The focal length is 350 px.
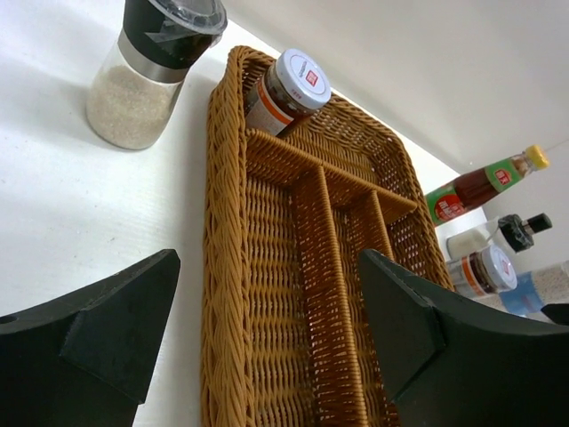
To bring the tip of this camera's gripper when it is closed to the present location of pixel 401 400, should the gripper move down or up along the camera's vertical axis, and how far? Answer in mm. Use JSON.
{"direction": "down", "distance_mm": 35}

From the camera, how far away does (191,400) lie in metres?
0.24

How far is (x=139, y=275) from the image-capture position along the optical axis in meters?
0.11

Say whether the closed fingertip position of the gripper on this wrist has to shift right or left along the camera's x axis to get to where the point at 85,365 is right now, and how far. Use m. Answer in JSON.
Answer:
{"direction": "left", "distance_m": 0.041}

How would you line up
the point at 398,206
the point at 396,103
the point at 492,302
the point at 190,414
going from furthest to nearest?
the point at 396,103 → the point at 492,302 → the point at 398,206 → the point at 190,414

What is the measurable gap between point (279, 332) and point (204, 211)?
124mm

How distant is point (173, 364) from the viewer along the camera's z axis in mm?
240

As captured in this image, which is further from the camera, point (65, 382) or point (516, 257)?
point (516, 257)

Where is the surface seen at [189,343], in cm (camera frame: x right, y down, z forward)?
(-6.4, 9.2, 25.2)

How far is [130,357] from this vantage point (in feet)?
0.34

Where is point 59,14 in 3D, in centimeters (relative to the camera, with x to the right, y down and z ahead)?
(-19.9, -18.5, 31.1)

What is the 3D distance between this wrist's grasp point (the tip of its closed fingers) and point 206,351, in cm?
13.2

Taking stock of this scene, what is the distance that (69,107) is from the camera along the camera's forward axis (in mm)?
277

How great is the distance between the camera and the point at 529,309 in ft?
1.69

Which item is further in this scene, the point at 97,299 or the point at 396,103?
the point at 396,103

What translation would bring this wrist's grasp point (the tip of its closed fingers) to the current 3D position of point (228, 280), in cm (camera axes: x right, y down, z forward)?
(-2.7, 2.4, 7.7)

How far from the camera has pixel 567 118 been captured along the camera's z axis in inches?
27.21

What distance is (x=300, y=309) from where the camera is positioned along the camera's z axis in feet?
1.04

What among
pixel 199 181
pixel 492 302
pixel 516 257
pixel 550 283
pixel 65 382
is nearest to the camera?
pixel 65 382

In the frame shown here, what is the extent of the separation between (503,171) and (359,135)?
0.640ft

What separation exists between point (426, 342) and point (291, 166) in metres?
0.28

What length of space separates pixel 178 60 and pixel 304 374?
260mm

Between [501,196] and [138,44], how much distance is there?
880 millimetres

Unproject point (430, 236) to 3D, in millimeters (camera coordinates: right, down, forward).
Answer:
(191, 22, 431)

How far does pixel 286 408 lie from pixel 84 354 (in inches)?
8.87

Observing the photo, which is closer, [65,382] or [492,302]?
[65,382]

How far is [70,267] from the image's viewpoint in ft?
0.74
